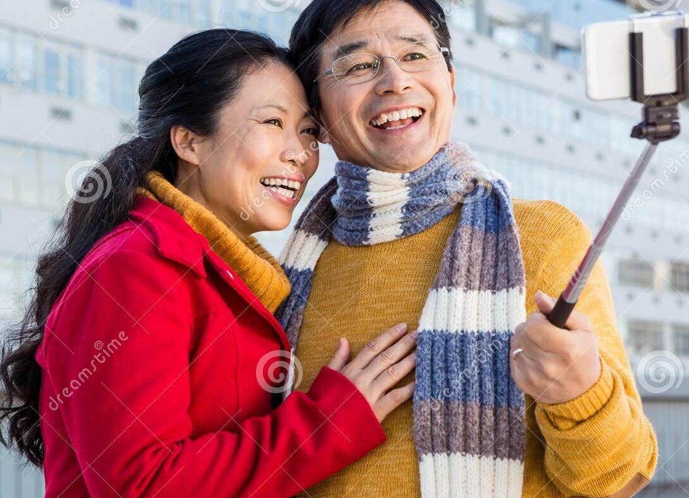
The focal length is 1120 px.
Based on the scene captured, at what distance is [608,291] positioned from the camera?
1817 mm

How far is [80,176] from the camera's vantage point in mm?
2024

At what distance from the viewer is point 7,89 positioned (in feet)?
62.5

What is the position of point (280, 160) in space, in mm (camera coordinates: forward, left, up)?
(1937, 109, 153)

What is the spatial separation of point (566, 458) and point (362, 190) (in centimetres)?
61

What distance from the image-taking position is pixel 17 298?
2.17m

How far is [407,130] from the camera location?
1.93 m

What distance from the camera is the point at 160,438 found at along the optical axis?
158 cm

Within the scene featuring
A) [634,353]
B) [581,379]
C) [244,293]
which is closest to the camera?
[581,379]

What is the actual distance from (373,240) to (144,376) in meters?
0.50

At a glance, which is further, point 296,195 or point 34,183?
point 34,183

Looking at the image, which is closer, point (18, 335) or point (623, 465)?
point (623, 465)

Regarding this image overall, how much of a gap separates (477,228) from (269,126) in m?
0.41

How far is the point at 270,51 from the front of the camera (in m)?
2.00

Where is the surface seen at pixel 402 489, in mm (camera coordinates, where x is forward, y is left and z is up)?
(1689, -88, -367)

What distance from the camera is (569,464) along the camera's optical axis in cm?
157

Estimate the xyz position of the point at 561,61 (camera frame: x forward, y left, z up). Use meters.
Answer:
(35.99, -6.97, 6.02)

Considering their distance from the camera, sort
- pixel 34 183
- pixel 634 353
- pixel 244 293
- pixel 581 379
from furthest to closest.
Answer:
pixel 634 353 > pixel 34 183 > pixel 244 293 > pixel 581 379

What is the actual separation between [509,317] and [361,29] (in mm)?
594

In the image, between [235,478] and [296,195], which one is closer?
[235,478]

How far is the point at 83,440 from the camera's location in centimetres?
159

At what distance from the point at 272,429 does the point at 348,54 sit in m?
0.69

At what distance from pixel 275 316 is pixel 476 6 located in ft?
100
